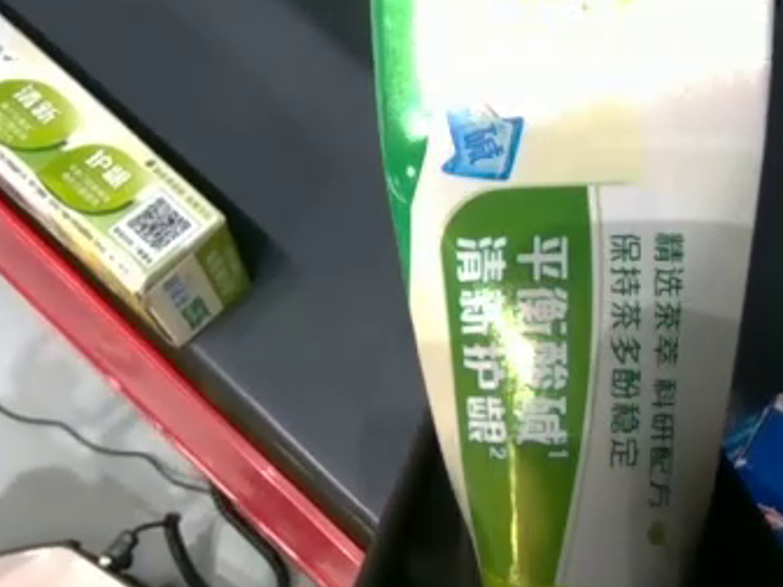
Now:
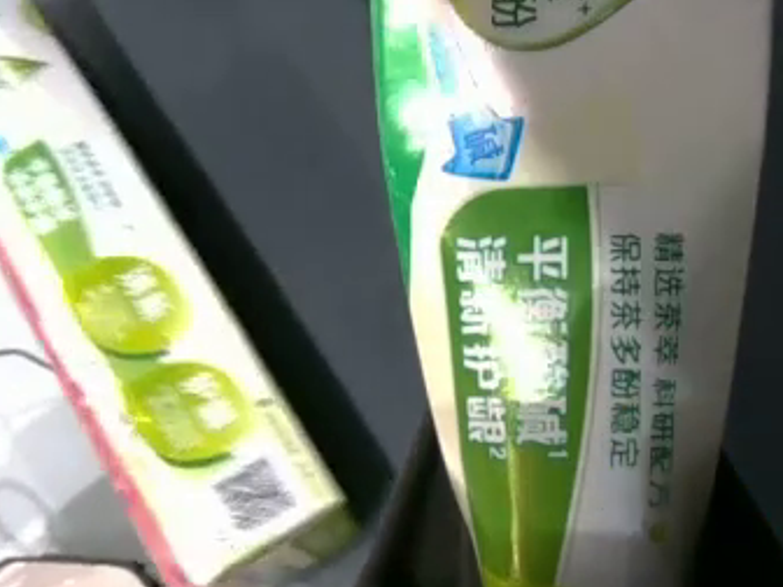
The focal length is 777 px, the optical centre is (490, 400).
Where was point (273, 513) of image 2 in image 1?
[179, 232]
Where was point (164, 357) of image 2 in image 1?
[66, 148]
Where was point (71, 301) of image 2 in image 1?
out of view
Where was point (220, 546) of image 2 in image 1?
[144, 260]
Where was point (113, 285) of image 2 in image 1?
[10, 102]
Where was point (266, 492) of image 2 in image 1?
[170, 220]
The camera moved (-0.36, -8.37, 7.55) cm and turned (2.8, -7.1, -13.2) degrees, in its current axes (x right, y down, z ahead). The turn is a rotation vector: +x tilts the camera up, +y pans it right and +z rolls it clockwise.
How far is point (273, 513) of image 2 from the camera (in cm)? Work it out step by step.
In image 1: (179, 232)
Lens distortion: small
Corrected for the turn = (179, 232) rotated by (-2.8, 7.1, 13.2) degrees = (327, 224)
Parallax in y = 224 - 513 = -289 px
Pixels from centre = 224 - 400 = -176 px
Depth = (focal length * move down - pixels from centre * move ahead) / parallax = (777 * (-8.37) - (-176) * 7.55) / (-289) = (-6503.49 - (-1328.8)) / (-289) = -5174.69 / (-289) = 17.9 cm
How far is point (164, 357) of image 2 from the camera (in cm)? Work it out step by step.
In image 1: (66, 148)
Lens distortion: small
Corrected for the turn = (66, 148) rotated by (-2.8, 7.1, 13.2) degrees = (247, 128)
Parallax in y = 128 - 357 = -229 px
Pixels from centre = 128 - 400 = -272 px
Depth = (focal length * move down - pixels from centre * move ahead) / parallax = (777 * (-8.37) - (-272) * 7.55) / (-229) = (-6503.49 - (-2053.6)) / (-229) = -4449.89 / (-229) = 19.4 cm
